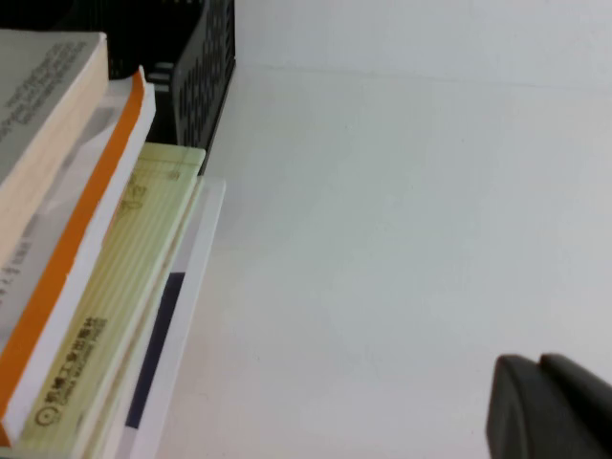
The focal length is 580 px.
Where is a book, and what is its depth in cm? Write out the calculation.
Pixel: (45, 274)
Edge pixels: (22, 236), (93, 267)
Size in pixels = sqrt((93 - 22)^2 + (267 - 236)^2) = 77 px
True size: about 2.5 cm
Depth = focal length * true size / size in pixels = 580 * 2.5 / 77 = 18.8 cm
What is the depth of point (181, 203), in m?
0.26
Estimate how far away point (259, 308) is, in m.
0.32
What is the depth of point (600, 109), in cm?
53.4
